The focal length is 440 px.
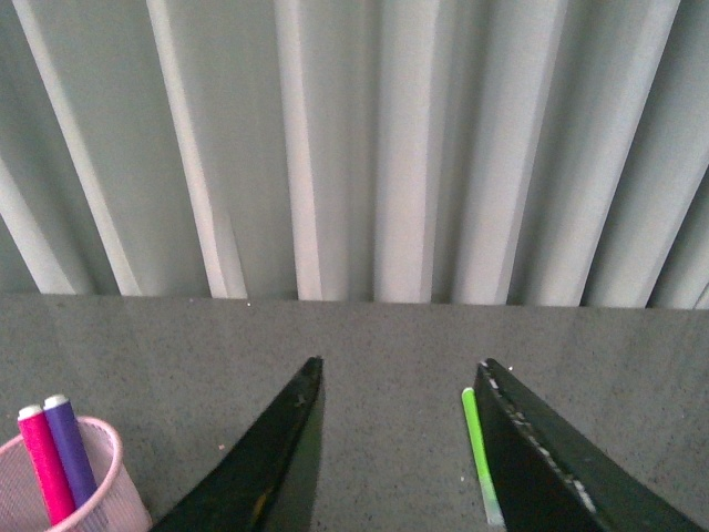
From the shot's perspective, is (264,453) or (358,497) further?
(358,497)

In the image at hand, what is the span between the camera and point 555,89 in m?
0.47

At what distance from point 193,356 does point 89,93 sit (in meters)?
0.31

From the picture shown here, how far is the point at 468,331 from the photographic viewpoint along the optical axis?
0.55 m

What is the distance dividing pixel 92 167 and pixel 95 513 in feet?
1.26

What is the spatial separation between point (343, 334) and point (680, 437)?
1.167ft

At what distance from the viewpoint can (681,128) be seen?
466 millimetres

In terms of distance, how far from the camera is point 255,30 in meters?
0.46

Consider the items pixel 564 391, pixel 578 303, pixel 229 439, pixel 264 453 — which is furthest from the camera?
pixel 578 303

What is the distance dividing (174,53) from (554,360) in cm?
51.7

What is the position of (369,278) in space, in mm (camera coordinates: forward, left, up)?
(627, -20, -10)

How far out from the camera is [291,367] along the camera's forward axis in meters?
0.50

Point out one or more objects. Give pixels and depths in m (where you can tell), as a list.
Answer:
- green pen [479,454]
- cup [101,488]: 0.259 m

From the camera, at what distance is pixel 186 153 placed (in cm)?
49.0

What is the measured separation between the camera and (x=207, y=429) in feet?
1.38

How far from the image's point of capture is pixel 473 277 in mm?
588

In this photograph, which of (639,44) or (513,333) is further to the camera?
(513,333)

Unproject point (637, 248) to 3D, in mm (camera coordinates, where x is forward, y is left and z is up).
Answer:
(549, -354, 28)
